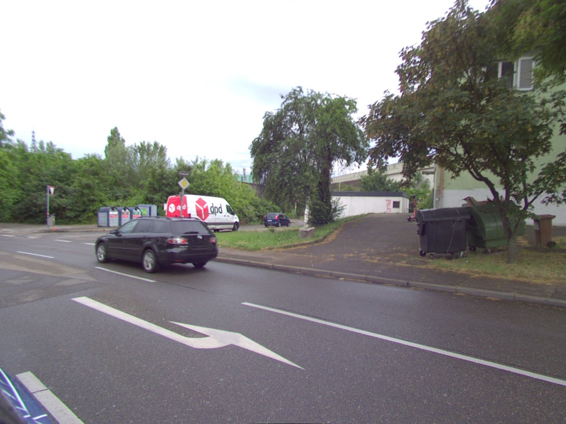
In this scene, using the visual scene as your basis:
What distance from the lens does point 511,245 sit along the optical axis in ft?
29.2

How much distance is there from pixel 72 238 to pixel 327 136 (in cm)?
1612

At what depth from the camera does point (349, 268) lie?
9341mm

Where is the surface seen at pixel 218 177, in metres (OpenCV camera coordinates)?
(-7.27, -3.76, 40.14)

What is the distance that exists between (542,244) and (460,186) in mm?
5744

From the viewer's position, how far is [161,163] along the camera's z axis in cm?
4381

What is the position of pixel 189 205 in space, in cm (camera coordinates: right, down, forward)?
(-601, -44, 2292)

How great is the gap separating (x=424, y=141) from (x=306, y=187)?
7.71 metres

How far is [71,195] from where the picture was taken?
1356 inches

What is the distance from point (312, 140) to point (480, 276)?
11268 millimetres

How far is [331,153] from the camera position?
1614 cm

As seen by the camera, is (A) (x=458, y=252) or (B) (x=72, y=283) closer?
(B) (x=72, y=283)

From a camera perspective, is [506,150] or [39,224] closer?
[506,150]

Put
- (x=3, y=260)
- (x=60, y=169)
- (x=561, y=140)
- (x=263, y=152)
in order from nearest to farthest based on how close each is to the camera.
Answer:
(x=3, y=260) → (x=561, y=140) → (x=263, y=152) → (x=60, y=169)

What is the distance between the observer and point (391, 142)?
27.7 feet

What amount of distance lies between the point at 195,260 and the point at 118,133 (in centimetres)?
5407

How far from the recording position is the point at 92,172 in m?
37.6

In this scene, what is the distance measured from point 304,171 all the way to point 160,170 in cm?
2561

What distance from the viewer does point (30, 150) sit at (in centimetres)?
4724

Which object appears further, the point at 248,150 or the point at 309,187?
the point at 248,150

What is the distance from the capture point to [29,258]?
11.9 m

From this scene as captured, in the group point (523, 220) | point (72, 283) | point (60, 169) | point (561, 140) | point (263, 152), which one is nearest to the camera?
point (72, 283)

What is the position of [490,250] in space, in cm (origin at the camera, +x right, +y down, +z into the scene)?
(589, 106, 986)
